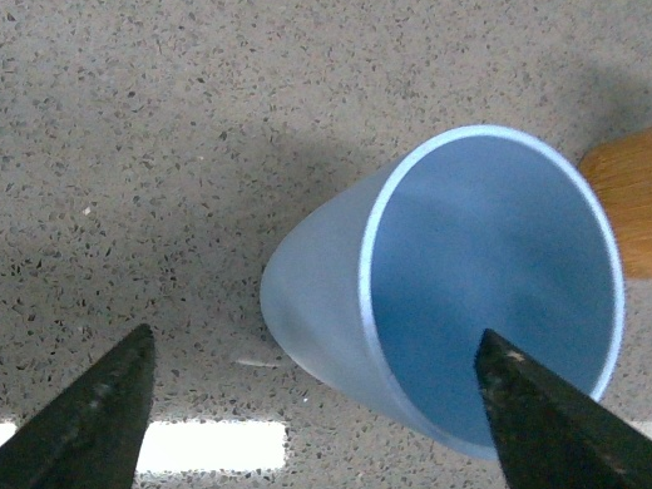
Operator: Left or right of the claw is the cup near (x=475, y=233)?
Robot: right
Operator: What is the projected distance from the fingertips to the cup near (x=475, y=233) along the approach direction?
Robot: 2.4 inches
